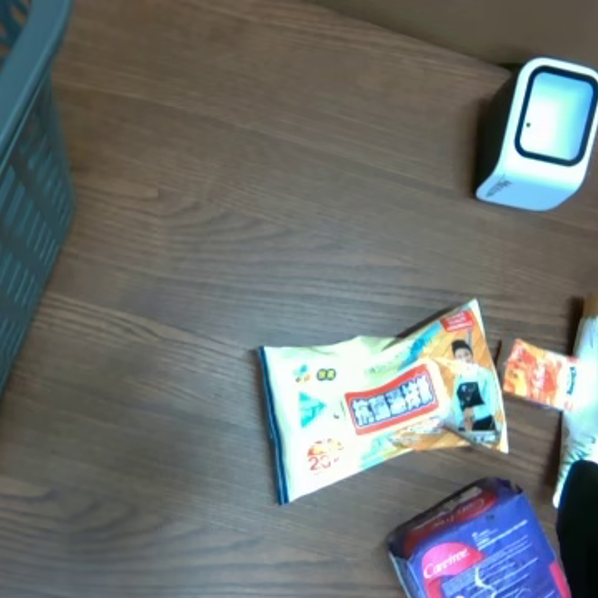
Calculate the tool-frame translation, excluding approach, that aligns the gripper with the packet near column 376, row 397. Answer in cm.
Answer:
It's 9.6 centimeters right and 21.3 centimeters down in the gripper's frame.
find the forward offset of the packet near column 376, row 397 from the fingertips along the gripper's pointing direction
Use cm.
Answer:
Estimated 31.7 centimeters.
